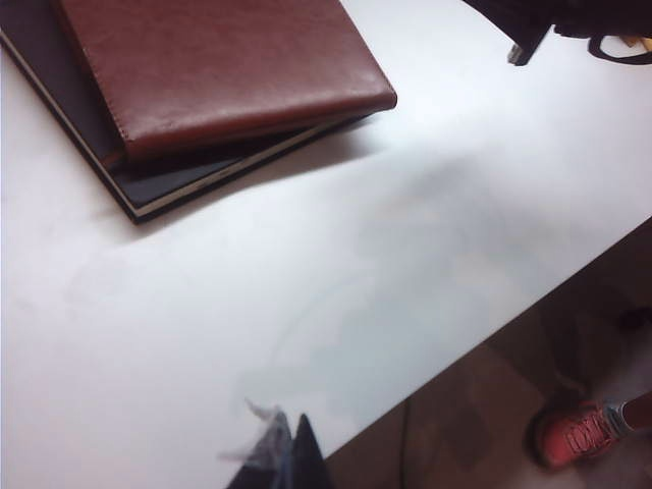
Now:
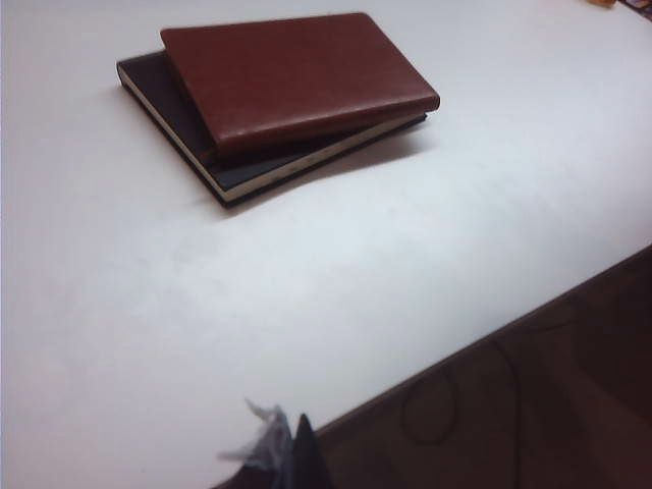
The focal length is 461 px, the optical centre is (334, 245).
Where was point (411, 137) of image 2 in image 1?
[359, 132]
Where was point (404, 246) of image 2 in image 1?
[347, 274]
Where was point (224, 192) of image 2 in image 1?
[135, 208]
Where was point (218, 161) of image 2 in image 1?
[128, 168]
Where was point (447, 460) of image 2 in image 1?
hidden
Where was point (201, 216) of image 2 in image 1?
[104, 235]
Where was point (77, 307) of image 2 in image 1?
out of view
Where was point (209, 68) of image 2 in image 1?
[117, 32]
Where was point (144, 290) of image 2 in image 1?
[27, 343]
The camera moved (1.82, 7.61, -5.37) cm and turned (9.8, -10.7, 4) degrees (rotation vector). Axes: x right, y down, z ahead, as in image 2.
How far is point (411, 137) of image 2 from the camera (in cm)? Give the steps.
Match in image 1: (359, 132)
Lens distortion: small
Corrected for the turn = (359, 132) rotated by (-9.8, 10.7, -4) degrees = (440, 207)
Shift in y = 207 - 137 = 70 px
Pixels from centre = 207 - 245 = -38 px
Depth = (focal length * move down - pixels from centre * move ahead) / shift = (461 * 7.61 - (-38) * (-5.37)) / 70 = (3508.21 - 204.06) / 70 = 3304.15 / 70 = 47.2 cm
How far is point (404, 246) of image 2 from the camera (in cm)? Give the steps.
Match in image 1: (347, 274)
Lens distortion: small
Corrected for the turn = (347, 274) rotated by (-9.8, 10.7, -4) degrees = (441, 353)
Shift in y = 353 - 246 = 107 px
Pixels from centre = 353 - 245 = 108 px
Depth = (focal length * move down - pixels from centre * move ahead) / shift = (461 * 7.61 - 108 * (-5.37)) / 107 = (3508.21 - (-579.96)) / 107 = 4088.17 / 107 = 38.2 cm
